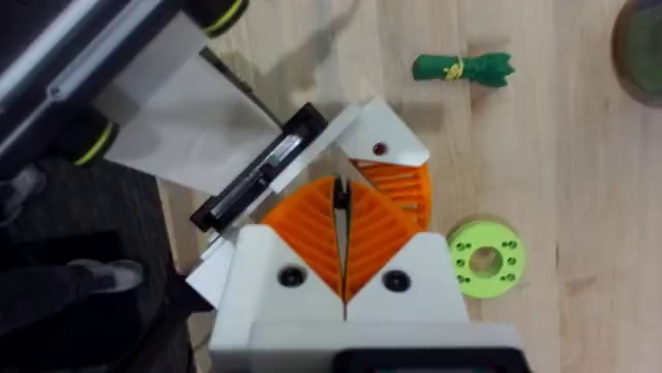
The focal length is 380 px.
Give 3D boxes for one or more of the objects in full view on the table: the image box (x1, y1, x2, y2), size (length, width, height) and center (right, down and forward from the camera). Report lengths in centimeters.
green cloth bundle: [413, 53, 515, 88]; [9.6, 3.3, 2.7]; [13.2, -12.0, 38.5] cm

